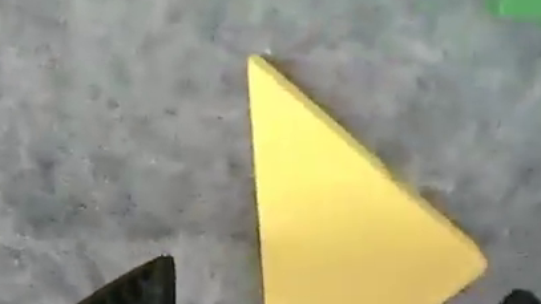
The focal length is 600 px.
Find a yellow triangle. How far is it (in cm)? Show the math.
Pixel: (336, 248)
Edges: (259, 237), (453, 222)
Size in the image = √((453 − 259)² + (237 − 222)²) = 195 px
Actual size ≈ 4.5 cm
Depth = focal length × actual size / size in the image = 600 × 4.5 / 195 = 13.8 cm
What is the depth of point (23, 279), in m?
0.16
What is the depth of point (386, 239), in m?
0.14
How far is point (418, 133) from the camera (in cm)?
13.7
